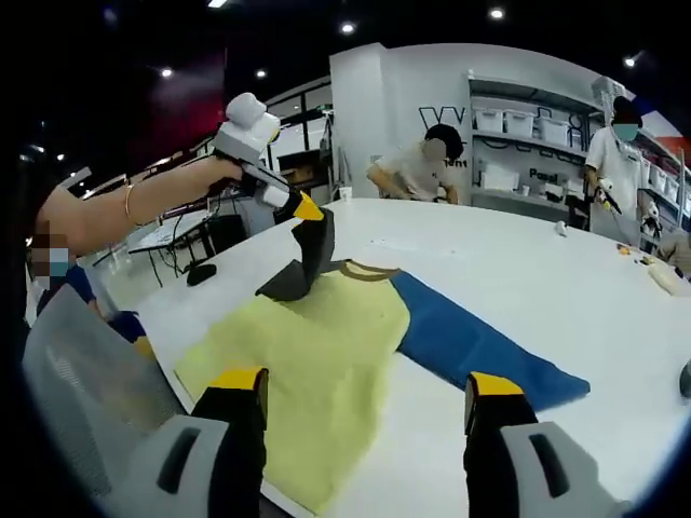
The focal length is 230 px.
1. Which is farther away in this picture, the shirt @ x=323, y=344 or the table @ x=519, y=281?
I think the table.
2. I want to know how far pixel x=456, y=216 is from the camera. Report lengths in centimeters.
Pixel x=456, y=216 sits about 84.6 centimeters away.
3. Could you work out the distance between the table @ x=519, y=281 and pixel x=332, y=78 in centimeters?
Just about 316.0 centimeters.
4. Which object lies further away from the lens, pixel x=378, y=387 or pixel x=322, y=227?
Pixel x=322, y=227 is farther.
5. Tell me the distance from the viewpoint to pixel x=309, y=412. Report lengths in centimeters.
21.8 centimeters, roughly.
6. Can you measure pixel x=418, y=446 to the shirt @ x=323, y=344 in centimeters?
It comes to 19.2 centimeters.
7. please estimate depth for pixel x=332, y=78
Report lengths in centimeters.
218.0 centimeters from the camera.
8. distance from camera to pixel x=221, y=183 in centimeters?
The camera is 24.4 centimeters from pixel x=221, y=183.
